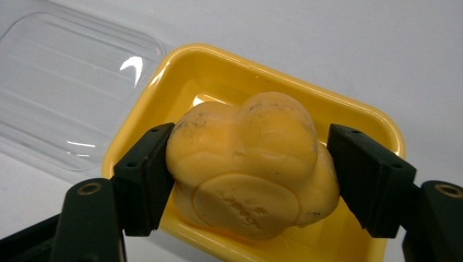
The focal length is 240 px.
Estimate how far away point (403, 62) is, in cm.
16.8
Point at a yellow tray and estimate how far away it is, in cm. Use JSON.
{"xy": [201, 73], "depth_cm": 13.9}
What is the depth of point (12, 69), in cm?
16.5
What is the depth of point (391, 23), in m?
0.18
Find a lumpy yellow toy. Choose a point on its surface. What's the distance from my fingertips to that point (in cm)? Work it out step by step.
Where the fingertips would meet: at (249, 149), depth ≈ 11.2 cm
Lumpy yellow toy: at (249, 161), depth ≈ 6.8 cm
Forward = object depth - fingertip depth = 6.8 - 11.2 = -4.4 cm
Right of the fingertips ≈ -0.4 cm
Down from the fingertips ≈ 0.0 cm
Distance = √(forward² + right² + down²) = √((-4.4)² + (-0.4)² + 0.0²) = 4.4 cm
